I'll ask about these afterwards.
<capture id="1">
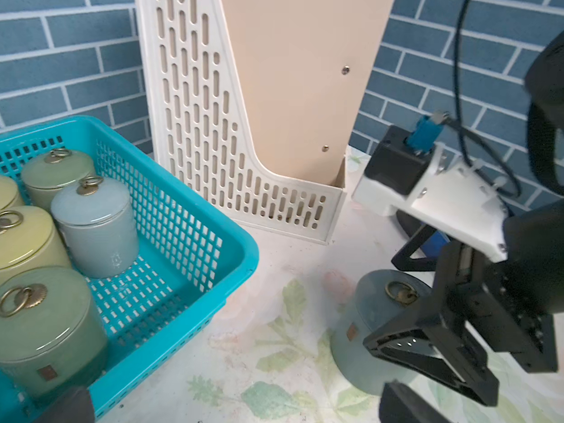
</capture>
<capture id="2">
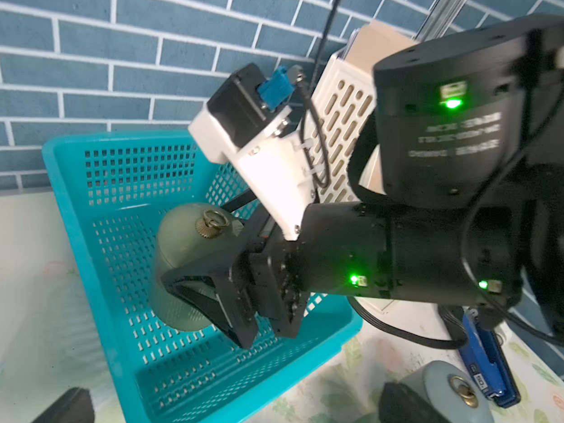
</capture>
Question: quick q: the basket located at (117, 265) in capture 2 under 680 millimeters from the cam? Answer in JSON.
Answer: {"value": true}

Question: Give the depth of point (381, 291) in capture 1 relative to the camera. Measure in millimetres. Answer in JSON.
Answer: {"value_mm": 278}

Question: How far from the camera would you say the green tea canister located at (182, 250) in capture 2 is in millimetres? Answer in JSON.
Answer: {"value_mm": 222}

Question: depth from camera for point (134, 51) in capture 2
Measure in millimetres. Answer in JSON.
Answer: {"value_mm": 381}

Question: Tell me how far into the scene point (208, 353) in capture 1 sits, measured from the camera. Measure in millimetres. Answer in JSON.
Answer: {"value_mm": 299}

